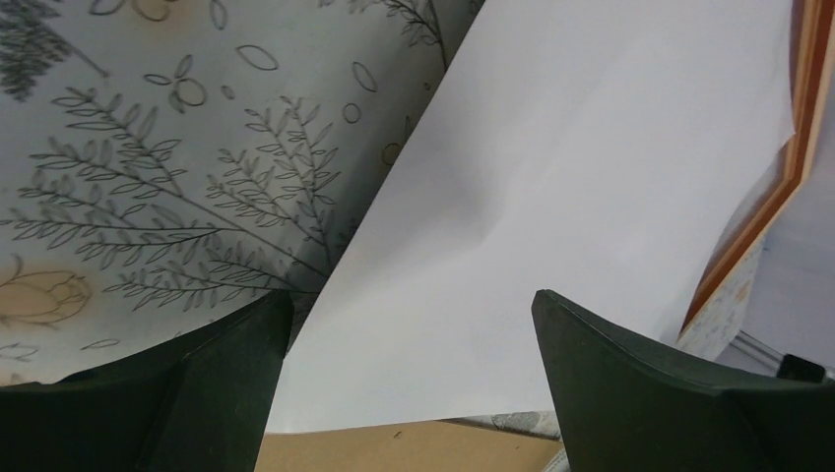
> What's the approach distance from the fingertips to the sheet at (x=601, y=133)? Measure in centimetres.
9.4 centimetres along the approach axis.
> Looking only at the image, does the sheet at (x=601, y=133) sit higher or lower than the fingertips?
In the image, the sheet at (x=601, y=133) appears higher than the fingertips.
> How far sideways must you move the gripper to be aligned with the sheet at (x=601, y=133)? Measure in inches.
Approximately 3.6 inches right.
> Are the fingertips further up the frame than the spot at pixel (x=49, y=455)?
Yes.
